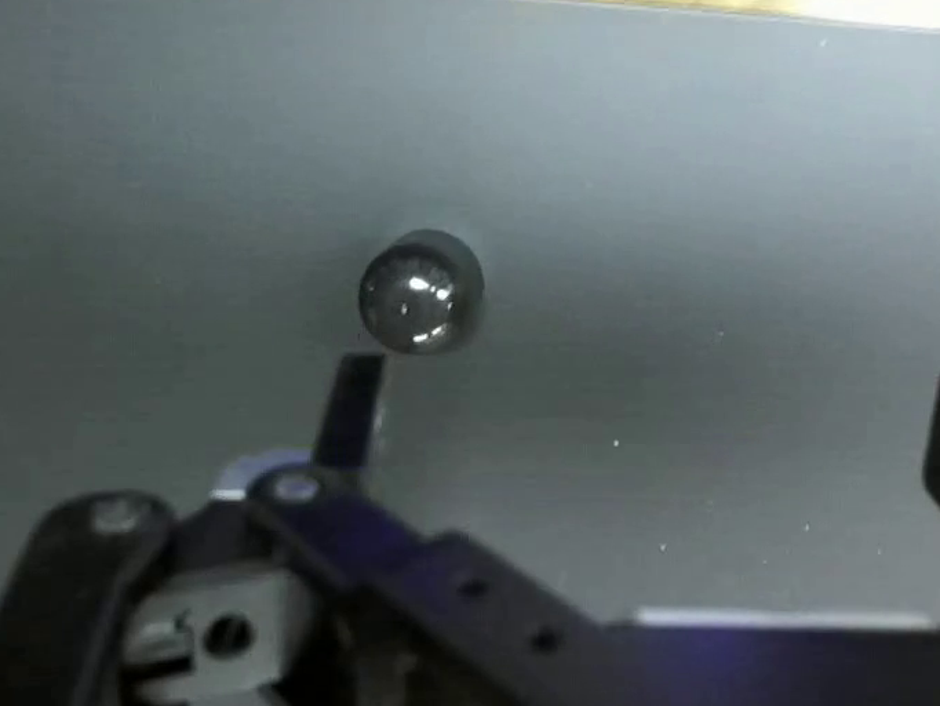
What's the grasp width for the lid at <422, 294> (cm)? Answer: About 5.7 cm across.
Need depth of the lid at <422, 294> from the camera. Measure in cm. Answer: Maybe 44.8 cm.
